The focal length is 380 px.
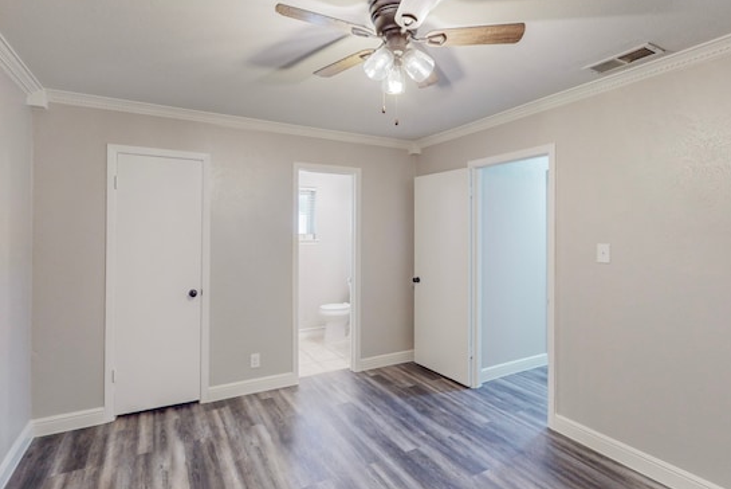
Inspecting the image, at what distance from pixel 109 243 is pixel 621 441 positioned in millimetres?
3750

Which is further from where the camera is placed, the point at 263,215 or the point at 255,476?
the point at 263,215

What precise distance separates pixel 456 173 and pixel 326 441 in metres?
2.53

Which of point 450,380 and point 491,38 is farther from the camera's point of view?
point 450,380

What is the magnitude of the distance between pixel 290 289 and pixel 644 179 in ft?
9.13

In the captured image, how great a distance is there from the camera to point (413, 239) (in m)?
4.31

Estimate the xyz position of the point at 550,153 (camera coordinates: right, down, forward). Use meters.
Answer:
(1.37, -0.68, 2.91)

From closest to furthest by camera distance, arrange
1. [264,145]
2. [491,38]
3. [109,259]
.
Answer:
[491,38] < [109,259] < [264,145]

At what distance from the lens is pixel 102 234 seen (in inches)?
108

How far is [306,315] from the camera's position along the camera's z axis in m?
5.41

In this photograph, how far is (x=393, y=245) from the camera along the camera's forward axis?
13.7ft

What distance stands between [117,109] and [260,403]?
2603 mm

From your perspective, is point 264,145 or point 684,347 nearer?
point 684,347

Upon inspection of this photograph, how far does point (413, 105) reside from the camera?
2985mm

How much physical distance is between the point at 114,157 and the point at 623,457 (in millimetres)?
4030

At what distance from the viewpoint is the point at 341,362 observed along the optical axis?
4.27 meters

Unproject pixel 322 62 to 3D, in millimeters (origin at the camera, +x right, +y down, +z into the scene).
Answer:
(-256, -1067, 2190)

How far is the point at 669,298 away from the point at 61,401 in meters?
4.02

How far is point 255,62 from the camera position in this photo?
216cm

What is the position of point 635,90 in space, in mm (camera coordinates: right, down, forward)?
(1650, -950, 2422)

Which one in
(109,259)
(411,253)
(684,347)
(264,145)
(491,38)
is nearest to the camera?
(491,38)

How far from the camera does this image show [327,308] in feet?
16.5

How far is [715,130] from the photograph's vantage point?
2111mm
